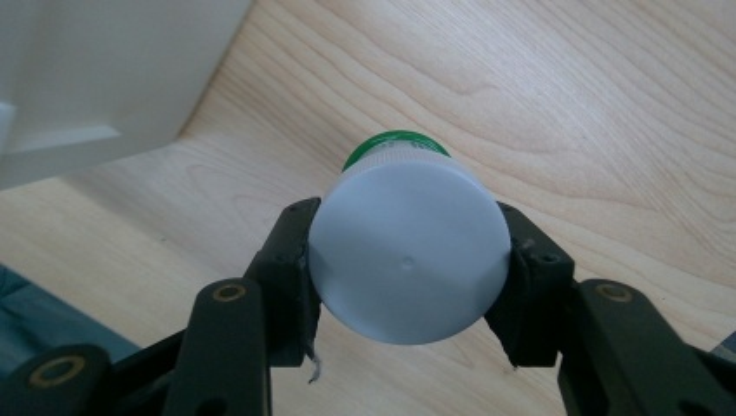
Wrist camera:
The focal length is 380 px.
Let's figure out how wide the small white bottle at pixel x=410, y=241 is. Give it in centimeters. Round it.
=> 4 cm
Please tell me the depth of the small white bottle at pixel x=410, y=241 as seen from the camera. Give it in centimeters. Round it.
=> 8 cm
